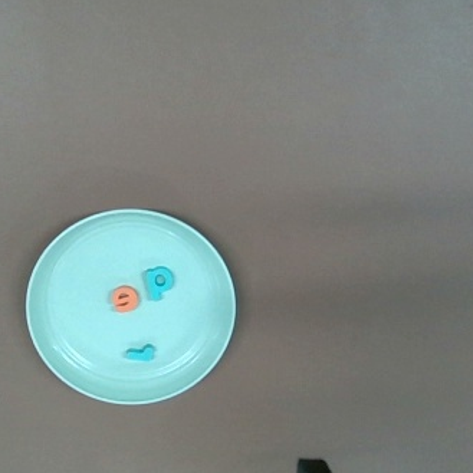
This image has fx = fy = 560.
<question>Set the gripper width for the pale green plate located at (x=86, y=338): how wide is it?</question>
<answer>7.8 in</answer>
<question>I want to know how far the pale green plate located at (x=86, y=338) is from the camera.</question>
<answer>21.9 in</answer>
